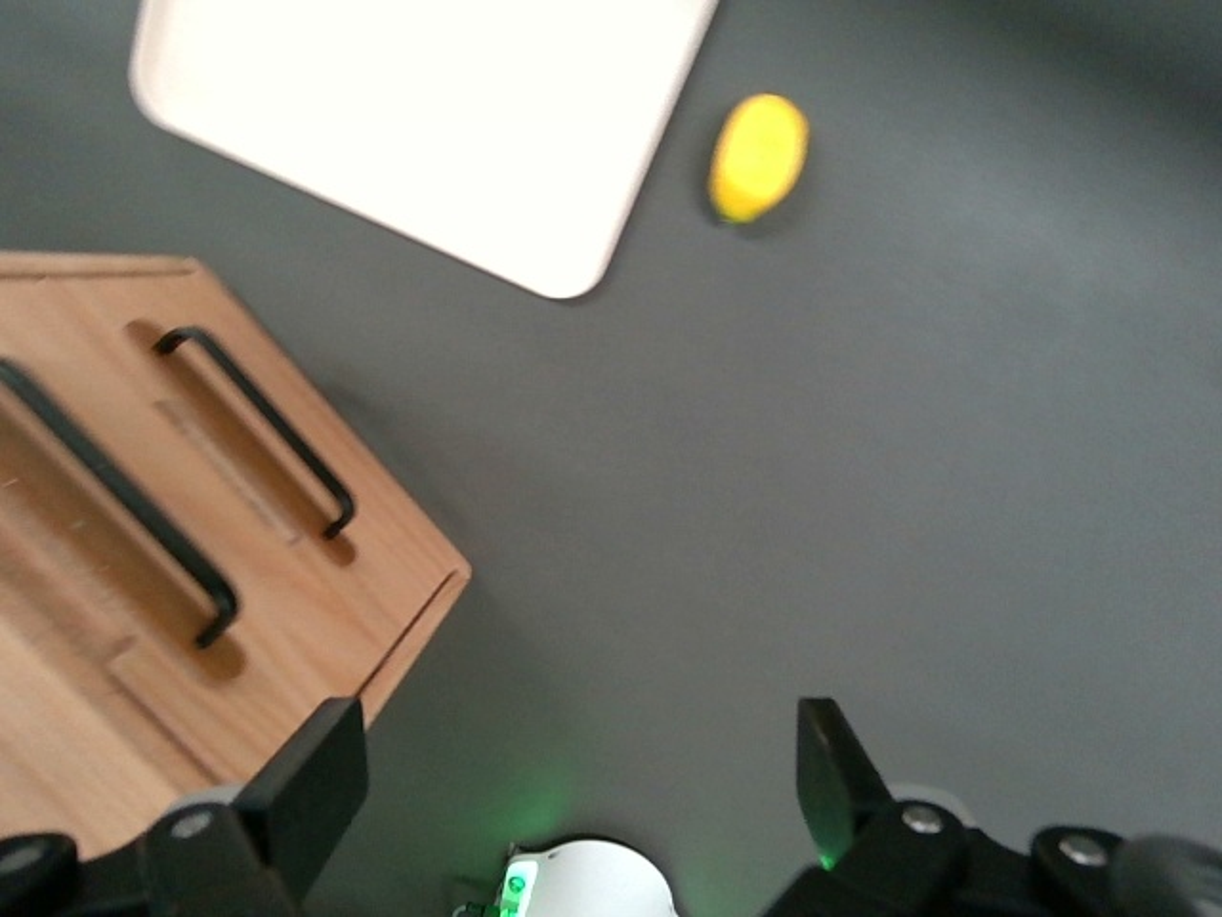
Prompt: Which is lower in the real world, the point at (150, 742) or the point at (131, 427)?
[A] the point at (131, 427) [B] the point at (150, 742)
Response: A

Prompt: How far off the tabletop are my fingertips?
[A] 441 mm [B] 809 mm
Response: A

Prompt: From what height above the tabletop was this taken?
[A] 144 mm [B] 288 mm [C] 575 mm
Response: C

